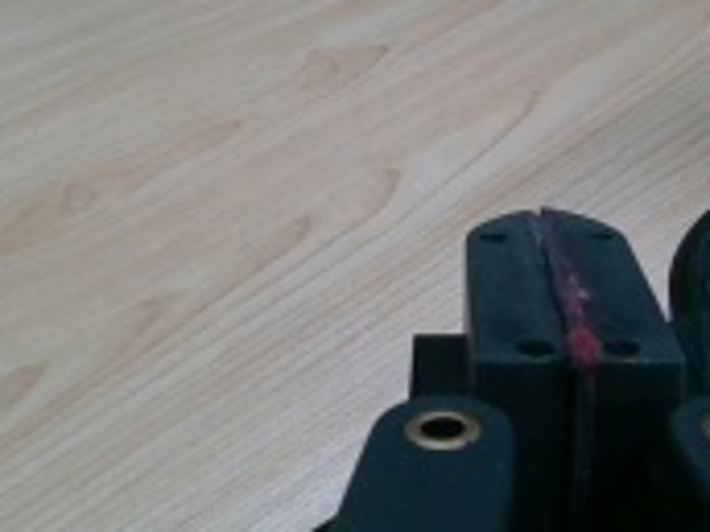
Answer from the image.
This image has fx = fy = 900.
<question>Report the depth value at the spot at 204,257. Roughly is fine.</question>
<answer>10 inches.</answer>
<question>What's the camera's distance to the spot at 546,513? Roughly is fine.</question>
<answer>3 inches.</answer>
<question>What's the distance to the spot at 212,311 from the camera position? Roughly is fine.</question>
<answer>10 inches.</answer>
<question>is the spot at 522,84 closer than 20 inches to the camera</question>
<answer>Yes.</answer>
